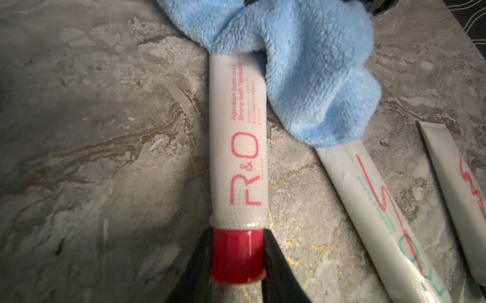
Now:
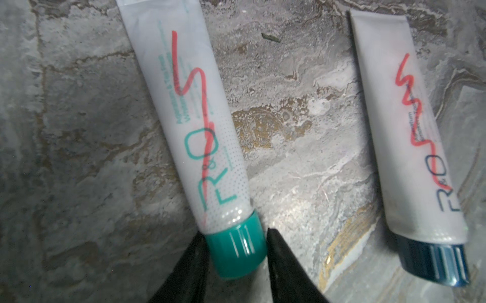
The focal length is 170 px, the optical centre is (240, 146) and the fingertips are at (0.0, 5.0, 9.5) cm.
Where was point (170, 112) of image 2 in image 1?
[383, 225]
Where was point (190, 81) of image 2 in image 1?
[384, 197]
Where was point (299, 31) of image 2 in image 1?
[397, 138]
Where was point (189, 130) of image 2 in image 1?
[398, 237]
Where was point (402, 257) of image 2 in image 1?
out of view
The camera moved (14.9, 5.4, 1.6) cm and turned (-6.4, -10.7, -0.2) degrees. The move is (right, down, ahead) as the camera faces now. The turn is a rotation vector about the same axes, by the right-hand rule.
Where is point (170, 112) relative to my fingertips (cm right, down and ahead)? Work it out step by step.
Match in image 1: (383, 225)
Lens distortion: small
Without the rotation = (383, 225) rotated by (6.4, 10.7, 0.2) degrees = (438, 217)
Parallax in x = 438 - 170 = 268 px
Pixels from centre = 438 - 240 = 198 px
Depth = (focal length * move right - pixels from centre * move ahead) / parallax = (170 * 14.9 - 198 * 1.6) / 268 = (2533 - 316.8) / 268 = 2216.2 / 268 = 8.3 cm
Right of the camera: about -3.4 cm
Down from the camera: about -1.5 cm
From the fingertips = (right, down, depth) - fingertips = (-3.4, -1.5, 8.3) - (0.0, 5.0, 9.5) = (-3.4, -6.5, -1.2) cm
Would closing now pinch that exact spot? no
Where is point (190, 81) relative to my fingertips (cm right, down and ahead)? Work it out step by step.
Match in image 1: (384, 197)
Lens distortion: small
Without the rotation = (384, 197) rotated by (6.4, 10.7, 0.2) degrees = (443, 186)
Parallax in x = 443 - 190 = 253 px
Pixels from centre = 443 - 240 = 203 px
Depth = (focal length * move right - pixels from centre * move ahead) / parallax = (170 * 14.9 - 203 * 1.6) / 253 = (2533 - 324.8) / 253 = 2208.2 / 253 = 8.7 cm
Right of the camera: about -2.6 cm
Down from the camera: about -3.1 cm
From the fingertips = (right, down, depth) - fingertips = (-2.6, -3.1, 8.7) - (0.0, 5.0, 9.5) = (-2.6, -8.1, -0.8) cm
Would closing now pinch that exact spot? no
